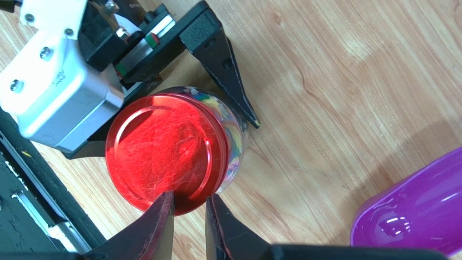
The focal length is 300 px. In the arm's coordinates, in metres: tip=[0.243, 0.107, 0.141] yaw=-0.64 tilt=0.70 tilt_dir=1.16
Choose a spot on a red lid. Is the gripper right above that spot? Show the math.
Red lid: at (163, 157)
Where the gripper would land: (186, 200)
Error right in the picture ≈ -0.011 m
Error up in the picture ≈ 0.022 m
Picture right, in the arm's axes = (cos(yaw), sin(yaw)) = (cos(-0.64), sin(-0.64)) = (0.802, -0.597)
Picture up, in the arm's axes = (-sin(yaw), cos(yaw)) = (0.597, 0.802)
Move = error right × picture right + error up × picture up = -0.011 × (0.802, -0.597) + 0.022 × (0.597, 0.802) = (0.004, 0.024) m
Target = tip + move = (0.243, 0.107) + (0.004, 0.024) = (0.247, 0.131) m
Distance to move = √(0.004² + 0.024²) = 0.024 m
Lined up (within 0.02 m)? 0.024 ≥ 0.02, so no
